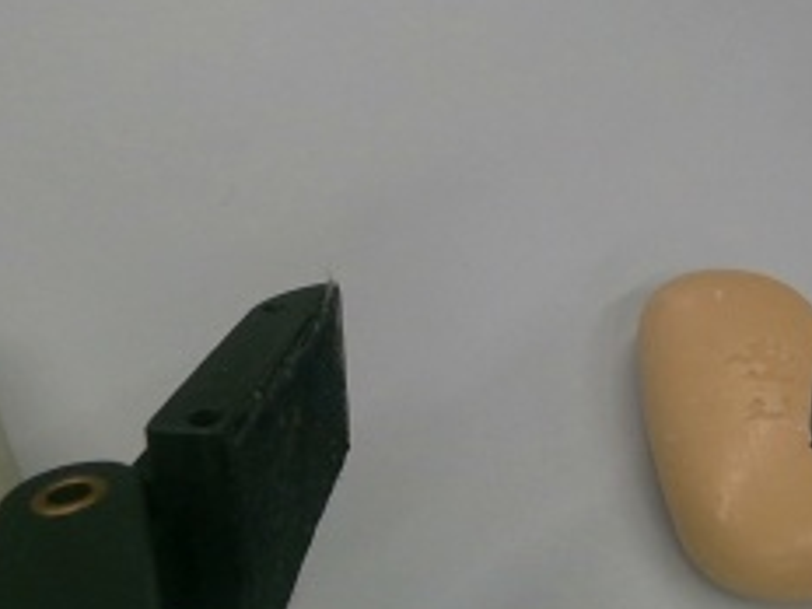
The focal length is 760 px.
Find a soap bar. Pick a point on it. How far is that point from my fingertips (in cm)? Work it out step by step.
Where the fingertips would meet: pixel (565, 341), depth: about 11.4 cm
Soap bar: pixel (775, 533), depth: about 17.3 cm
Ahead = object depth - fingertip depth = 17.3 - 11.4 = 5.9 cm
Right of the fingertips: about 5.3 cm
Down from the fingertips: about 4.8 cm
Distance = sqrt(ahead^2 + right^2 + down^2) = sqrt(5.9^2 + 5.3^2 + 4.8^2) = 9.3 cm
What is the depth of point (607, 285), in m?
0.24
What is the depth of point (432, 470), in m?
0.20
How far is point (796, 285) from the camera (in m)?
0.24
